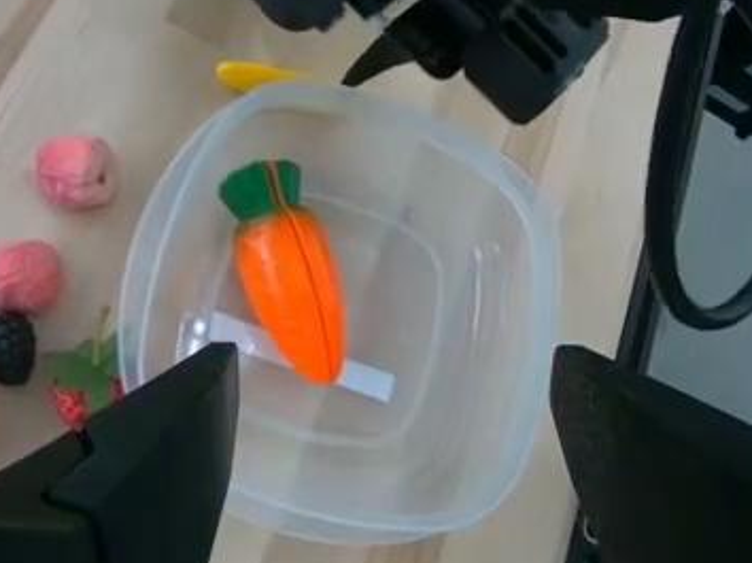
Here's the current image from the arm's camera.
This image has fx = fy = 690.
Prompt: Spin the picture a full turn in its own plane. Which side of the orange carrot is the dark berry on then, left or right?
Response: left

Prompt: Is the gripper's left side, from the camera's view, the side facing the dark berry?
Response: yes

